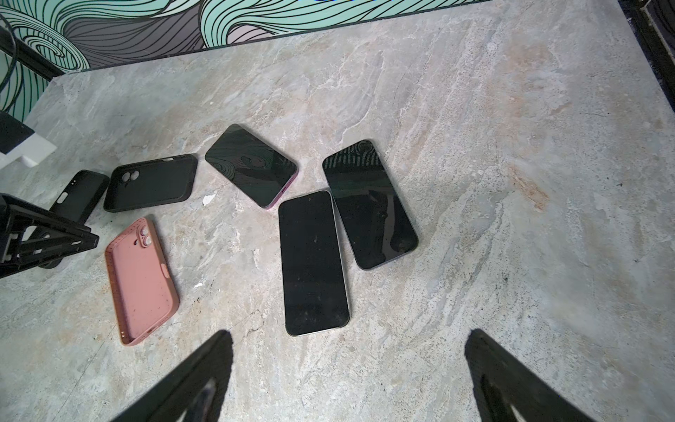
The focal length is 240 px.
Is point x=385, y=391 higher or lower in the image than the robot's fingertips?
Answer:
Lower.
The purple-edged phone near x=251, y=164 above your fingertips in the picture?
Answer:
Yes.
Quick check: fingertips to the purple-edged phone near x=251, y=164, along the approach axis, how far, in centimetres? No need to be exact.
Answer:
27 centimetres.
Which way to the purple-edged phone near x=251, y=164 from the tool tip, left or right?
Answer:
Left.
